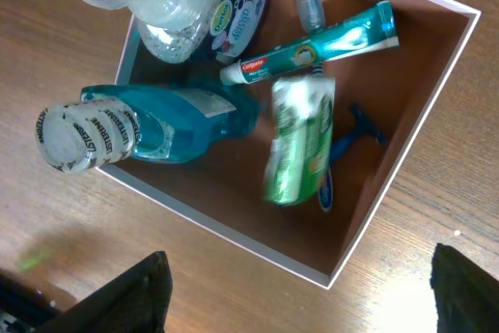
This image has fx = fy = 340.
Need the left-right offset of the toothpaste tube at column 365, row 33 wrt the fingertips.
0.057 m right
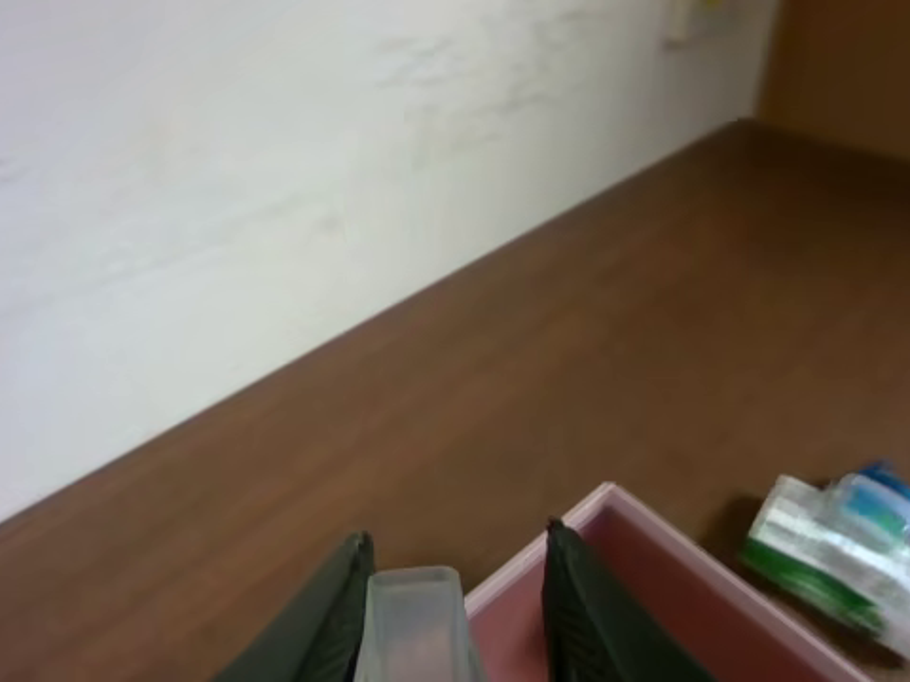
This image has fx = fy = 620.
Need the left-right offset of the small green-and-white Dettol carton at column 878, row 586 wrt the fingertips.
0.200 m right
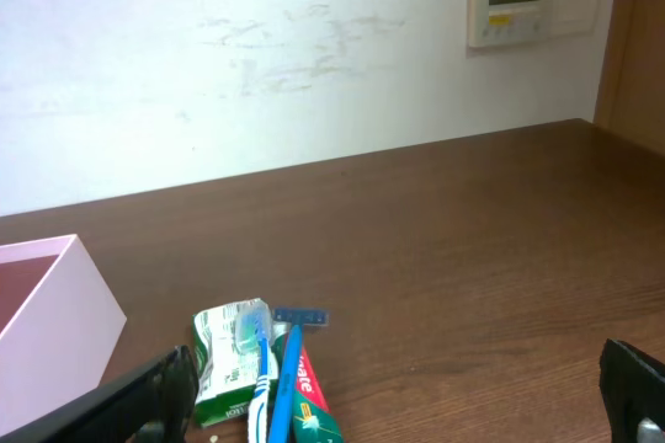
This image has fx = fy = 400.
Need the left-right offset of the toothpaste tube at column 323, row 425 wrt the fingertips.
0.040 m left
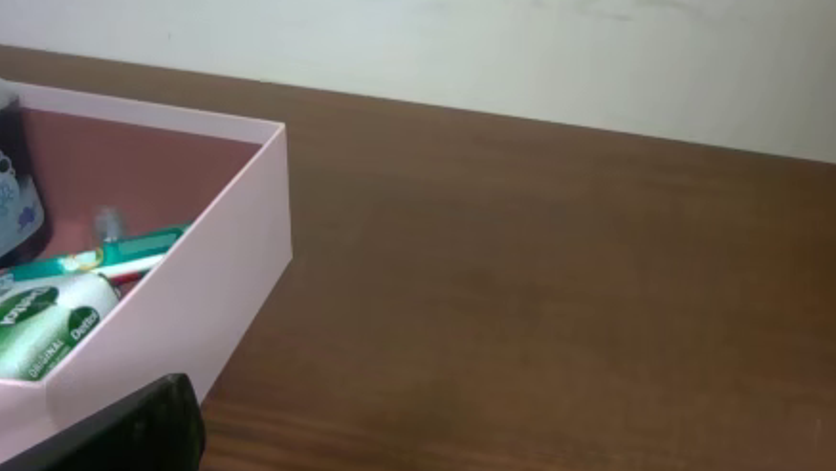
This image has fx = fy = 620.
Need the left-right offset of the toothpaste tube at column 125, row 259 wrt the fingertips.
0.204 m left
